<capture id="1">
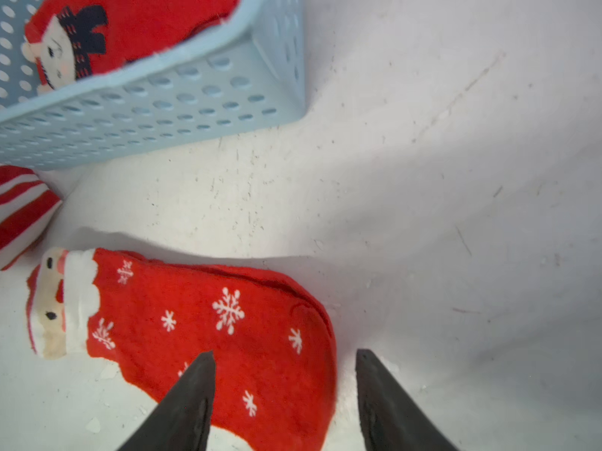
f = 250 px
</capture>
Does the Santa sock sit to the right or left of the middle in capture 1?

Left

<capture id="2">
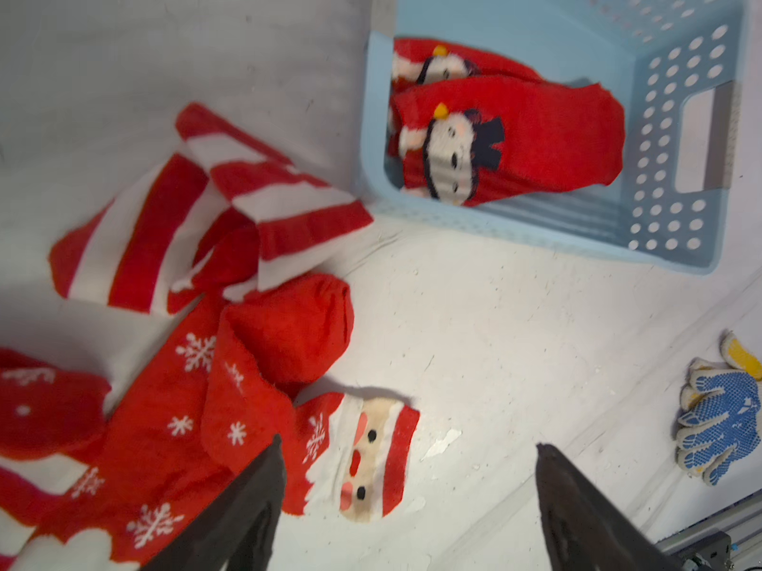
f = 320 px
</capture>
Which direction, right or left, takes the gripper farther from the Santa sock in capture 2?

Left

